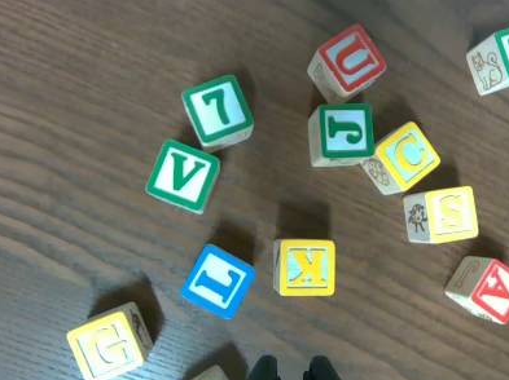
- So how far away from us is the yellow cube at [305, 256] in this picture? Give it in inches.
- about 9 inches
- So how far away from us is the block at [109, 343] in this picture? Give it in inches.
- about 8 inches
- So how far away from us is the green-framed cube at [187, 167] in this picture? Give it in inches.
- about 9 inches
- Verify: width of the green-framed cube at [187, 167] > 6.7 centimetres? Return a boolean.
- false
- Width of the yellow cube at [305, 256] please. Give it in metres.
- about 0.03 metres
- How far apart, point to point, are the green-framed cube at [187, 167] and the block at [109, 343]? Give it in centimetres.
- about 10 centimetres
